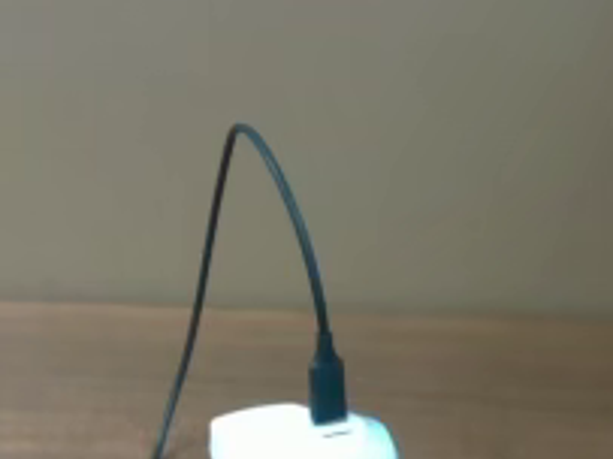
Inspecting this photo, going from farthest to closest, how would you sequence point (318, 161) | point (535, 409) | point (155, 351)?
point (318, 161)
point (155, 351)
point (535, 409)

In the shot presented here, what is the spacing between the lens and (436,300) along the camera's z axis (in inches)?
25.30

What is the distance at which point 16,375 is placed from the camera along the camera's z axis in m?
0.54

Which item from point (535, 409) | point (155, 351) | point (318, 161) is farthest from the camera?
point (318, 161)

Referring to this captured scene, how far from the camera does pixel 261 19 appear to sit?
1.923 feet

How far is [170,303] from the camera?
0.64m

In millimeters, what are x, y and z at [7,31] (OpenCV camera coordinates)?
(-171, -112, 592)

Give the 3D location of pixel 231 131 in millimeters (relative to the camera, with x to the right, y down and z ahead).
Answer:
(-44, -57, 596)

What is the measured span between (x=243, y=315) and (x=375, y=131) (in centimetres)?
14.2

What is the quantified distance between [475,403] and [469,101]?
0.19 metres

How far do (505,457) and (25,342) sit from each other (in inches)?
11.45

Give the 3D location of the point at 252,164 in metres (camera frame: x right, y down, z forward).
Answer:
(-0.032, -0.038, 0.615)

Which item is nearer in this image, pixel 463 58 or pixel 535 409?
pixel 535 409

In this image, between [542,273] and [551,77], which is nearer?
[551,77]

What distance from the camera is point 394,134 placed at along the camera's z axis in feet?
1.99

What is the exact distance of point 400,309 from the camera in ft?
2.10

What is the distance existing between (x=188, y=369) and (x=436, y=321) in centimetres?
16.6

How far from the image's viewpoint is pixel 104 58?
1.955 feet

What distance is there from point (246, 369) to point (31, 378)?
0.384 ft

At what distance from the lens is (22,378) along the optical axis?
0.54m

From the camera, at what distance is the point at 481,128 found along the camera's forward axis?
60.4 cm

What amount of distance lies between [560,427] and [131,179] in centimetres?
30.0

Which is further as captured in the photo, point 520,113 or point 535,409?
point 520,113
